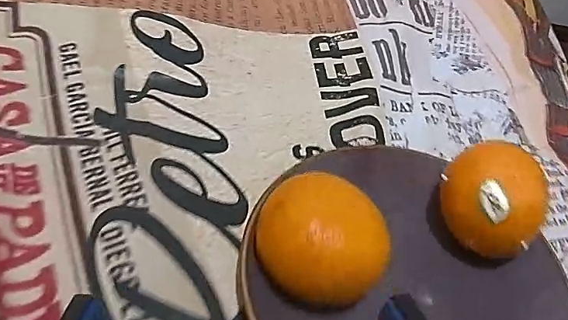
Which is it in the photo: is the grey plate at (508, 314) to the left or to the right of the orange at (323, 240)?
right
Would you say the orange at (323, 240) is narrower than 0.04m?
No
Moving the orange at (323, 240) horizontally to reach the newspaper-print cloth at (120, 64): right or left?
left
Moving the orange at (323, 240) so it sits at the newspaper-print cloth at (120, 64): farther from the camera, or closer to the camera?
farther
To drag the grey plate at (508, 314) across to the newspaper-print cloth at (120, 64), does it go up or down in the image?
up
